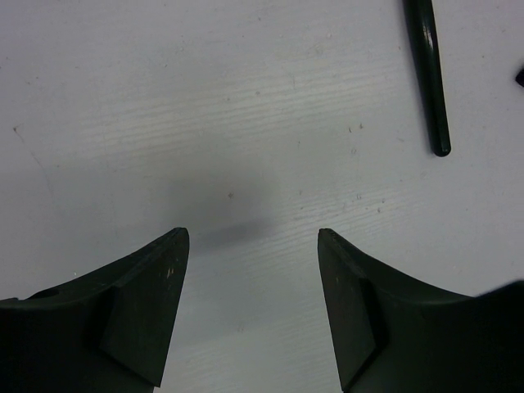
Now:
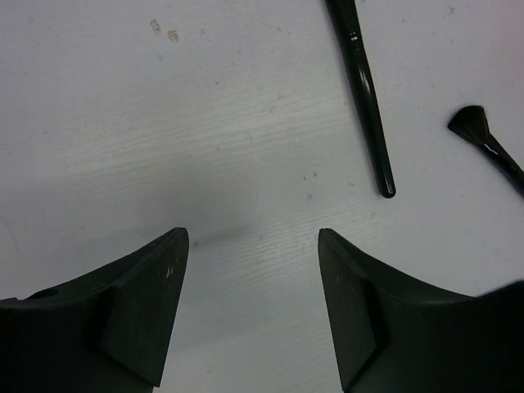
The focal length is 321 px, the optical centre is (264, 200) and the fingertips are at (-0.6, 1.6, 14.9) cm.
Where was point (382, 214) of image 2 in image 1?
[433, 174]
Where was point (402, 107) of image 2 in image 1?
[465, 54]
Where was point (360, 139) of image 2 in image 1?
[414, 89]
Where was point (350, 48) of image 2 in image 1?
out of view
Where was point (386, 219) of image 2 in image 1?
[437, 181]
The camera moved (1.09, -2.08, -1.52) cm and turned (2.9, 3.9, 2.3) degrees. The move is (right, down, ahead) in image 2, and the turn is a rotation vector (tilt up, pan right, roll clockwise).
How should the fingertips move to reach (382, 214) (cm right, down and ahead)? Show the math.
In image 1: (433, 174)
Lens distortion: small
Corrected for the turn = (433, 174) rotated by (-2.9, -3.9, -2.3) degrees = (405, 185)
Parallax in y = 185 - 214 = -29 px
Pixels from centre = 185 - 200 = -15 px
Depth = (focal length * move down - pixels from centre * move ahead) / parallax = (321 * (-2.08) - (-15) * (-1.52)) / (-29) = (-667.68 - 22.8) / (-29) = -690.48 / (-29) = 23.8 cm
Right of the camera = (x - centre x) * depth / focal length = (382 - 264) * 23.8 / 321 = 8.7 cm
Down from the camera = (y - centre y) * depth / focal length = (214 - 200) * 23.8 / 321 = 1.0 cm
From the fingertips = (right, down, depth) - fingertips = (8.7, 1.0, 23.8) - (-0.6, 1.6, 14.9) = (9.3, -0.6, 8.9) cm
Would the fingertips close on that exact spot? no
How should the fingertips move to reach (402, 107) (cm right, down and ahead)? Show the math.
In image 1: (465, 54)
Lens distortion: small
Corrected for the turn = (465, 54) rotated by (-2.9, -3.9, -2.3) degrees = (427, 71)
Parallax in y = 71 - 107 = -36 px
Pixels from centre = 71 - 200 = -129 px
Depth = (focal length * move down - pixels from centre * move ahead) / parallax = (321 * (-2.08) - (-129) * (-1.52)) / (-36) = (-667.68 - 196.08) / (-36) = -863.76 / (-36) = 24.0 cm
Right of the camera = (x - centre x) * depth / focal length = (402 - 264) * 24.0 / 321 = 10.3 cm
Down from the camera = (y - centre y) * depth / focal length = (107 - 200) * 24.0 / 321 = -7.0 cm
From the fingertips = (right, down, depth) - fingertips = (10.3, -7.0, 24.0) - (-0.6, 1.6, 14.9) = (10.9, -8.6, 9.1) cm
Would the fingertips close on that exact spot? no
